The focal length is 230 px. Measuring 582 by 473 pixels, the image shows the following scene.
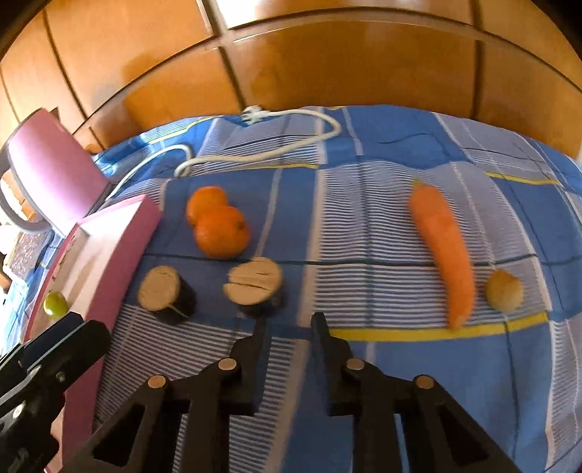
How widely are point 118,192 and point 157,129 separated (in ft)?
0.457

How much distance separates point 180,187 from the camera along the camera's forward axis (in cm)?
22.9

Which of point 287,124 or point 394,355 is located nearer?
point 394,355

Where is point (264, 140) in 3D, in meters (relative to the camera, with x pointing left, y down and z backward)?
(0.029, -0.109, -0.247)

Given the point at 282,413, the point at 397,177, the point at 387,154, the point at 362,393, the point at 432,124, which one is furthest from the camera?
the point at 432,124

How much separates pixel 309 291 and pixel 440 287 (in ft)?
0.268

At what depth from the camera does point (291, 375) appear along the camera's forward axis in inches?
4.15

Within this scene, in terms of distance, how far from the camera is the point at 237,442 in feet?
0.269

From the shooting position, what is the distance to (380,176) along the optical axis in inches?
7.42

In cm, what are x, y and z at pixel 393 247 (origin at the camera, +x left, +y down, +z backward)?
(-6.7, 0.6, -14.4)

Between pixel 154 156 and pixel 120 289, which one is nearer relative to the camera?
pixel 120 289

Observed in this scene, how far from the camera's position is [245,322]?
0.432ft

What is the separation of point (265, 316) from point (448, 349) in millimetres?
107

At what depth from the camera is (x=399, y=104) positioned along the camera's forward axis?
294mm

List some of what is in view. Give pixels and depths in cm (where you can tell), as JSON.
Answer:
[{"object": "carrot", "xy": [443, 253], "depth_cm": 11.8}, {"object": "small yellow fruit", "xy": [504, 290]}]

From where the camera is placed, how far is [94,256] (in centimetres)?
20.7

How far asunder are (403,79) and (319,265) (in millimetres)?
318

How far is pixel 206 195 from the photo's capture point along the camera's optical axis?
18.0 centimetres
